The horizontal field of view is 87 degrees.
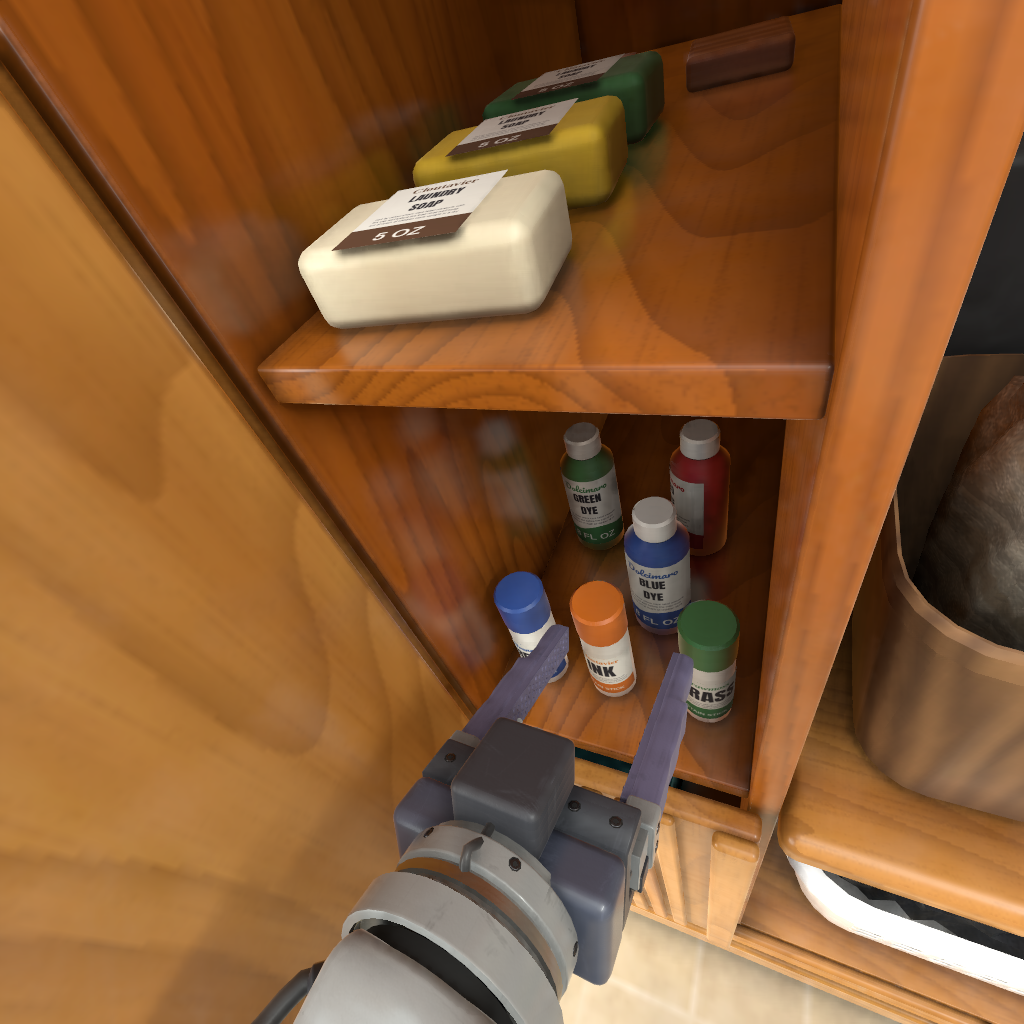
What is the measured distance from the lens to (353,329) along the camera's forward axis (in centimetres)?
22.1

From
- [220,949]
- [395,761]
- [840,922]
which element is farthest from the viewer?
[840,922]

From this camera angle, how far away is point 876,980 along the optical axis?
2.208 feet

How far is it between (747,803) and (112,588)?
1.355 ft

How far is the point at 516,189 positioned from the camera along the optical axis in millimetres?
189

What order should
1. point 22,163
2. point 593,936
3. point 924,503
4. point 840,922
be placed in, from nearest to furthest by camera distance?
1. point 22,163
2. point 593,936
3. point 924,503
4. point 840,922

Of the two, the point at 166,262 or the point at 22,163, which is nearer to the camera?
the point at 22,163

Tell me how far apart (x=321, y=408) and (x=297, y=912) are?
0.233m

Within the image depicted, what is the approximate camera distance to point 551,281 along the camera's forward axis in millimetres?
194

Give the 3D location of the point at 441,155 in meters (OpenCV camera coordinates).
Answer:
(-0.033, -0.166, 0.252)

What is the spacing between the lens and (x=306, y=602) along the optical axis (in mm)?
234

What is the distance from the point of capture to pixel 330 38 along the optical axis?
237 mm

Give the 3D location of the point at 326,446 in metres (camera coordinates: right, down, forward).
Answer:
(-0.089, -0.031, 0.260)

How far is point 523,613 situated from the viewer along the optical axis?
382 millimetres

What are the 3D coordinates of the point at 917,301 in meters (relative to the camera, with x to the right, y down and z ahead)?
(0.084, -0.044, 0.113)

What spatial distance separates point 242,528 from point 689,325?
0.170 m

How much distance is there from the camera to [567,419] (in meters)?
0.560

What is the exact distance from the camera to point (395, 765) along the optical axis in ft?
1.015

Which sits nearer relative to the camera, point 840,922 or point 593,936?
point 593,936

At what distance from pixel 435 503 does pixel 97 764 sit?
0.219m

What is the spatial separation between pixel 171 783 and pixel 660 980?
3.154 feet

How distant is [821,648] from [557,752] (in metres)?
0.113
